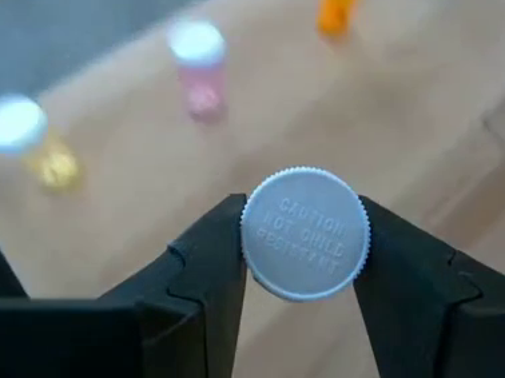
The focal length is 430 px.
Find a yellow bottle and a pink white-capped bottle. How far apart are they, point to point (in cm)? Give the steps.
Yellow bottle: at (16, 131), depth ≈ 19.5 cm
Pink white-capped bottle: at (198, 44), depth ≈ 22.1 cm
Difference across the image ≈ 9.1 cm
Depth difference = 22.1 - 19.5 = 2.6 cm
Distance = sqrt(difference across the image^2 + depth difference^2) = sqrt(9.1^2 + 2.6^2) = 9.5 cm
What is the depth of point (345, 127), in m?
0.27
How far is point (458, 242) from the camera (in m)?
0.39
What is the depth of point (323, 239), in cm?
9.1
